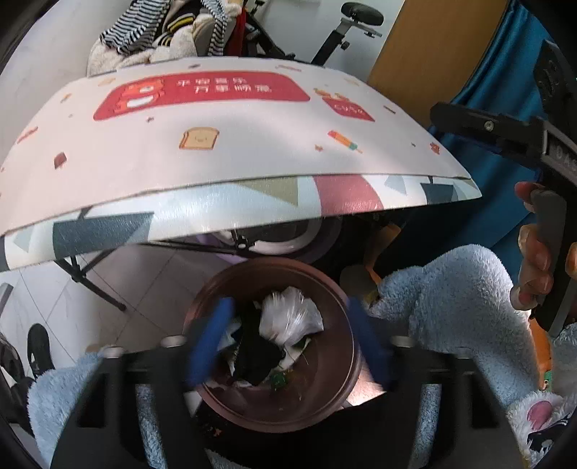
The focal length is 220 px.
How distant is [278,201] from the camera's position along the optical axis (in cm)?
19.8

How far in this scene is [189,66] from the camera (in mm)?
359

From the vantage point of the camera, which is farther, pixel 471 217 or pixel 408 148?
pixel 471 217

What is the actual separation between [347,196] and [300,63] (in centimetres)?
56.8

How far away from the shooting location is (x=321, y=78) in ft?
1.48

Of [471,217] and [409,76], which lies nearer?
[471,217]

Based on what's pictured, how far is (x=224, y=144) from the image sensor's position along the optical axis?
0.709ft

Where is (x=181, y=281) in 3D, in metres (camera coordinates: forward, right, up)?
(0.609, -0.318, -0.124)

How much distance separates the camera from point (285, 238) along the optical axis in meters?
0.52

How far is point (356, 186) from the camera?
235mm

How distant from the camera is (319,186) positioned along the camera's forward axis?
0.22 m

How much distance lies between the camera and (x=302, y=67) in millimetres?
483

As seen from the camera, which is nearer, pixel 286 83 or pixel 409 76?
pixel 286 83

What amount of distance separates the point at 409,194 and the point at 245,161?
213mm

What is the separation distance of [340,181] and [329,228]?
0.37m

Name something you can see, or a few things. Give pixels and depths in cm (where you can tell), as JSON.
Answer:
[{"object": "crumpled clear plastic bag", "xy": [290, 318]}, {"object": "brown round trash bin", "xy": [339, 382], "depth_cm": 28.5}]

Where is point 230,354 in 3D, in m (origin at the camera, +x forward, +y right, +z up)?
(0.354, -0.101, -0.207)

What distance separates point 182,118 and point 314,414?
16.86 inches
